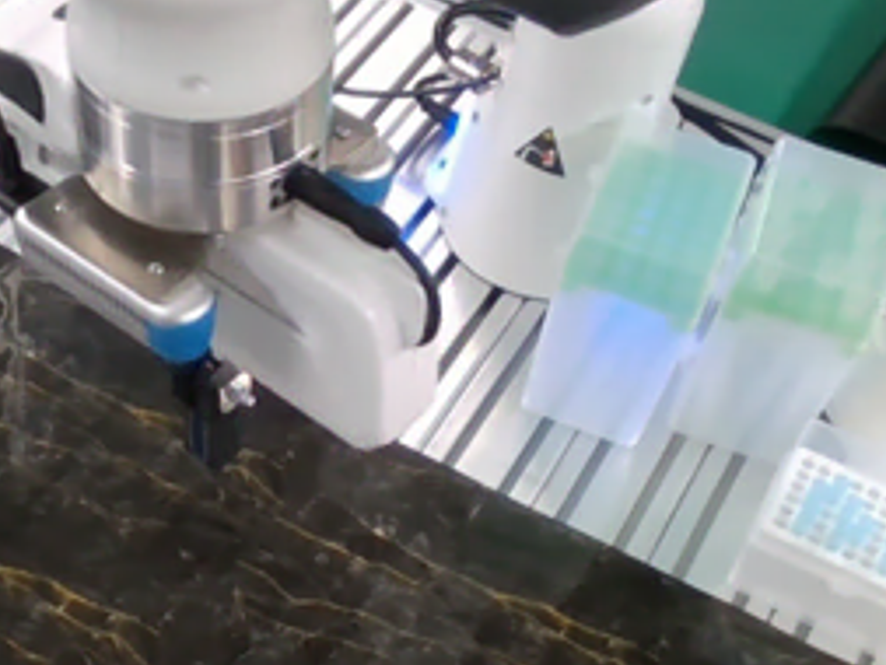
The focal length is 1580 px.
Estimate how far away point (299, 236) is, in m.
0.54
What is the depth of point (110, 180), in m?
0.52
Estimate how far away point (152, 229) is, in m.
0.55
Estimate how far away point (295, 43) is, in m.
0.48
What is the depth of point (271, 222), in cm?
54.0
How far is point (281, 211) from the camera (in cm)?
53.0
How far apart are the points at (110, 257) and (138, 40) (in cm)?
14.3
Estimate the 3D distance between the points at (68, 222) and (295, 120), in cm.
14.1
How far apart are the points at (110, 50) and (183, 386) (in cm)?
18.9
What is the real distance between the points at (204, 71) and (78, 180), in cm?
12.9
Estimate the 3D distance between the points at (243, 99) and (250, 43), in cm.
1.8
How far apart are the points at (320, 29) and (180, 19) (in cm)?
5.4
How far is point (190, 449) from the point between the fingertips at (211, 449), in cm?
1.1
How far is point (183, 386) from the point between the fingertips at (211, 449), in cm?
4.5
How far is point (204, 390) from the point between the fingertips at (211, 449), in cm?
5.2
